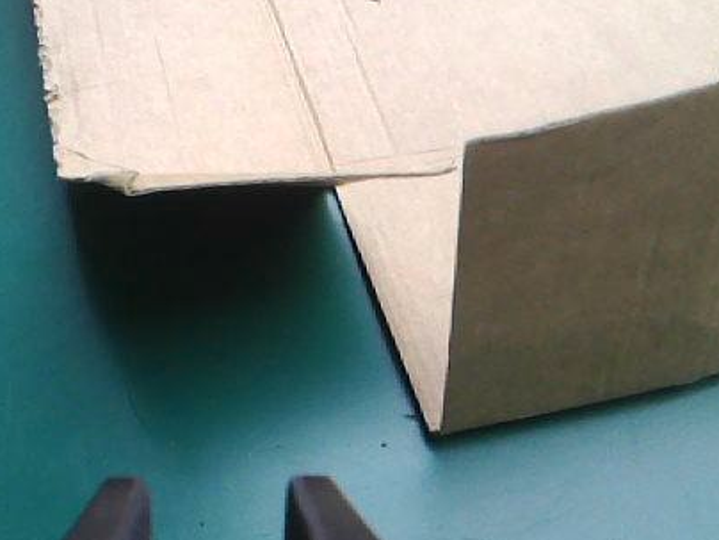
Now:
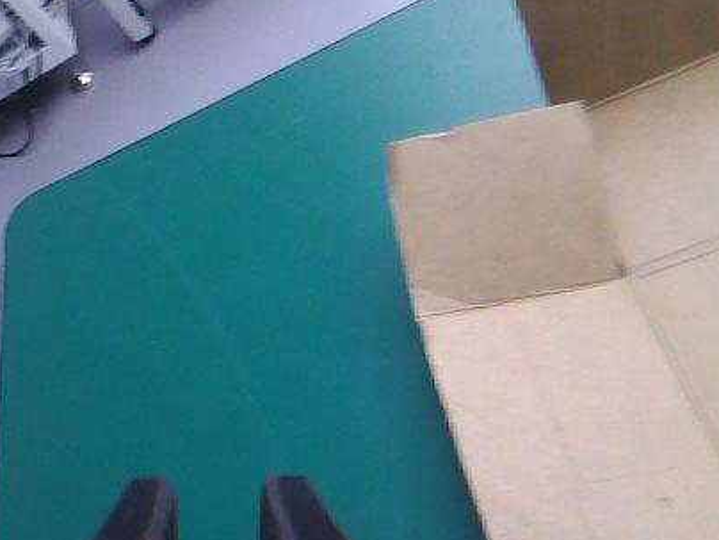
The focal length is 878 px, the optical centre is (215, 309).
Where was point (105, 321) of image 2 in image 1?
out of view
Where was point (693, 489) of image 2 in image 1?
out of view
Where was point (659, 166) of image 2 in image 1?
out of view
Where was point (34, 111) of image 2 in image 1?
out of view
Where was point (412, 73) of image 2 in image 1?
out of view
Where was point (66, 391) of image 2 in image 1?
out of view
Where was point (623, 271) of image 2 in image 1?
out of view
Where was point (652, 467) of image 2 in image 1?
out of view
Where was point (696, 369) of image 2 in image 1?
out of view
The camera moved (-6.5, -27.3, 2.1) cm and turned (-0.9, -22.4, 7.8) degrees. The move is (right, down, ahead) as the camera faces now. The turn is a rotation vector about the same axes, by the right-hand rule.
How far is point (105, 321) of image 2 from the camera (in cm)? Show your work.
Same point in image 1: out of view, so can't triangulate
Depth ≈ 60.1 cm
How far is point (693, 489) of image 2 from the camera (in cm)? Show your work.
Same point in image 1: out of view, so can't triangulate
Depth ≈ 36.4 cm
